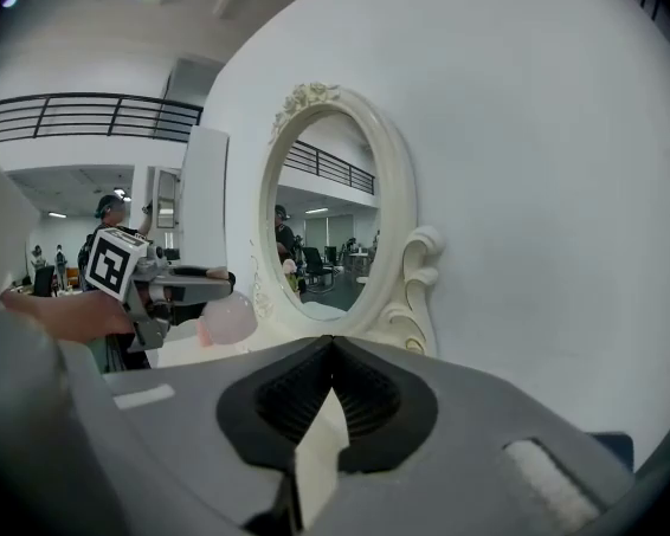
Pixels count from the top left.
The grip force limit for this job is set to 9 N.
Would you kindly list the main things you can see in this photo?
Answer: I can see an oval mirror with an ornate cream frame, a gripper with black fingertips, another hand-held device with a black-and-white square marker, a person in a dark cap, a white wall and a black balcony railing.
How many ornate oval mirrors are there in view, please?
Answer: Just one.
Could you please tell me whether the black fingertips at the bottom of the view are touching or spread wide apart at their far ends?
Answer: They are touching at their far ends.
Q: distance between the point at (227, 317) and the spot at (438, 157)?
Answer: 341 mm
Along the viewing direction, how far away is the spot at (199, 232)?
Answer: 518 mm
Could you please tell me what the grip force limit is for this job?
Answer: 9 N.
